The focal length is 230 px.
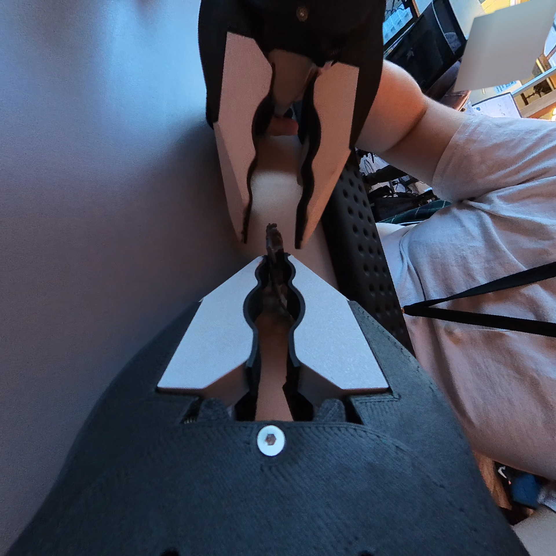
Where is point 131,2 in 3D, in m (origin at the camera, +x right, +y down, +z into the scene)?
(-0.097, -0.183, 0.155)

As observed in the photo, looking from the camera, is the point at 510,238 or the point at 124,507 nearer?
the point at 124,507

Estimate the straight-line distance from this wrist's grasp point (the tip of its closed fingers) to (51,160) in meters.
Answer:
0.12

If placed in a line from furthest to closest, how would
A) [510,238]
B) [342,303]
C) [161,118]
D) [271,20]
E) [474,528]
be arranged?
[510,238] → [161,118] → [271,20] → [342,303] → [474,528]

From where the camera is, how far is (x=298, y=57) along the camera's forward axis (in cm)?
13.6

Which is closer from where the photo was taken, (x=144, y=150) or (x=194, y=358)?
(x=194, y=358)

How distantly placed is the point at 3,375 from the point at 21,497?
37 millimetres

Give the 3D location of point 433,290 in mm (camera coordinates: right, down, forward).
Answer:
(209, 16, 314)

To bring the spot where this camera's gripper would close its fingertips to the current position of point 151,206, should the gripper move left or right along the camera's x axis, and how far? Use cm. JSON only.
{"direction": "left", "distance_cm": 6.8}

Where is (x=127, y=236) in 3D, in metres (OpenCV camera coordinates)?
(-0.073, -0.020, 0.113)

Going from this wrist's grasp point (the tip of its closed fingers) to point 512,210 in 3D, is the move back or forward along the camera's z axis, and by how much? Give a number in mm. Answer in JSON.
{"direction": "forward", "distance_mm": 132}

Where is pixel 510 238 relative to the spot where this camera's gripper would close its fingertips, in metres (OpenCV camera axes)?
(0.280, -0.033, 0.127)

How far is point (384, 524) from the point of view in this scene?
0.04 metres

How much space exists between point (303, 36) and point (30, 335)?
0.18 meters

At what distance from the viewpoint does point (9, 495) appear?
0.229 feet

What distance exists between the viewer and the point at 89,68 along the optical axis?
4.86 inches

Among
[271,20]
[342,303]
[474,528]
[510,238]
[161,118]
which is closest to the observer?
[474,528]

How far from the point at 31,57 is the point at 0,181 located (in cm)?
6.7

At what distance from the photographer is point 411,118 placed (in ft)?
1.04

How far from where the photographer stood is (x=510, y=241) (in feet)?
0.92

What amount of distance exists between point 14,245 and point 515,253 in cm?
42.2

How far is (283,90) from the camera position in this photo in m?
0.15

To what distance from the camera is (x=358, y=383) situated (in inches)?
2.56

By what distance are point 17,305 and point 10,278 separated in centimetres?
1.0

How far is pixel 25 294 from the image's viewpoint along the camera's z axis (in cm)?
8.4

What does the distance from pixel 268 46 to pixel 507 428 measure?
41.7cm

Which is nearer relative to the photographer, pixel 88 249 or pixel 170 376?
pixel 170 376
